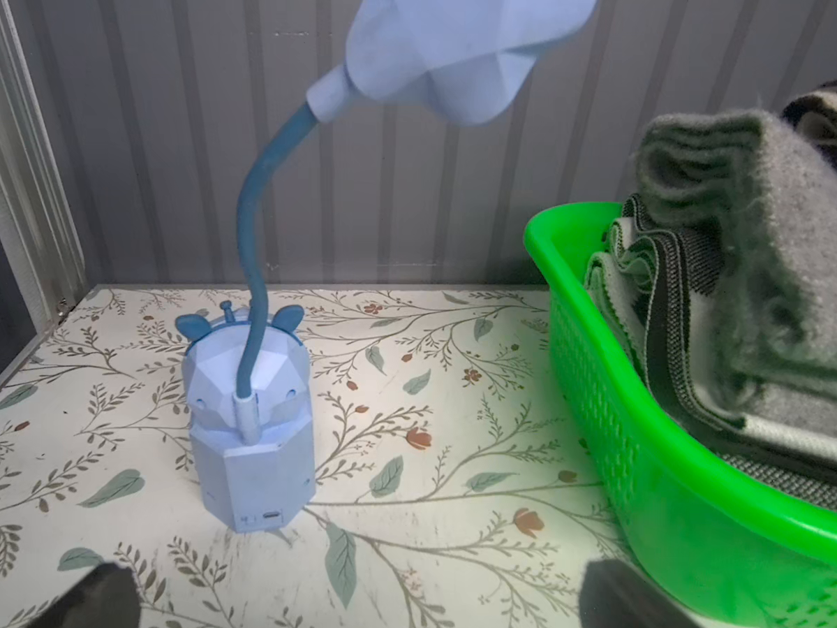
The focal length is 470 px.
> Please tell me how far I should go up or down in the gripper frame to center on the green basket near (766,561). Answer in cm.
The gripper should go 5.9 centimetres down.
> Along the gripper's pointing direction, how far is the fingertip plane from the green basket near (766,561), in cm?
About 4.9 centimetres, forward only.
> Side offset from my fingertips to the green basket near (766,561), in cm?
Around 14.6 centimetres to the right.
